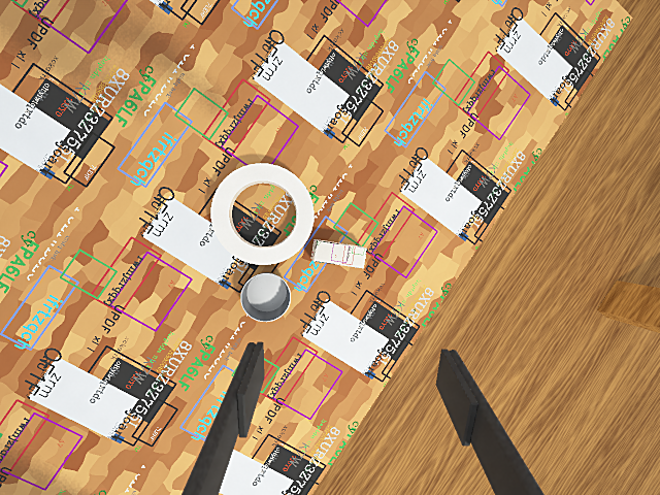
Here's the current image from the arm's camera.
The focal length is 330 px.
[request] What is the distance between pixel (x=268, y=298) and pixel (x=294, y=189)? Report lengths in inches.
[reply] 5.4 inches
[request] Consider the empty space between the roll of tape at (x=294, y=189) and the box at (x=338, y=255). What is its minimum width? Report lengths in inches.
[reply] 0.4 inches
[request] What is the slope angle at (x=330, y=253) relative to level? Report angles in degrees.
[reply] 0°
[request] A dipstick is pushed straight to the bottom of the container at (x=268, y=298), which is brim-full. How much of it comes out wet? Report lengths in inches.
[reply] 1.1 inches
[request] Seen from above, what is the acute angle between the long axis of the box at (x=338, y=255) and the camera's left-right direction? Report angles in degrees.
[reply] 9°
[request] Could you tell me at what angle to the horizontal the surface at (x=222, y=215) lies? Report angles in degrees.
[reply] 0°
